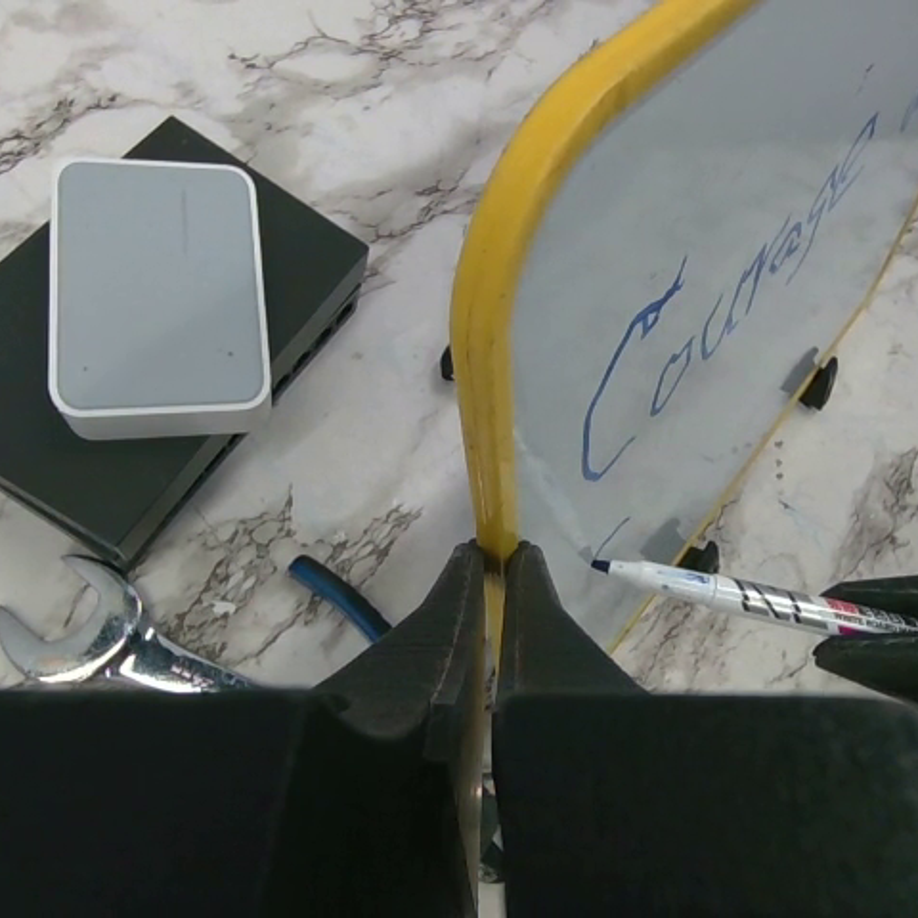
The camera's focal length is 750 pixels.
**Would a small pan to the right move the grey-and-black box seen at 157,316 closer to the edge of the picture?**
Yes

**If I flick the grey-and-black box seen at 157,316 sideways toward whichever left-or-right border of the image is closest, does it go right or left?**
Left

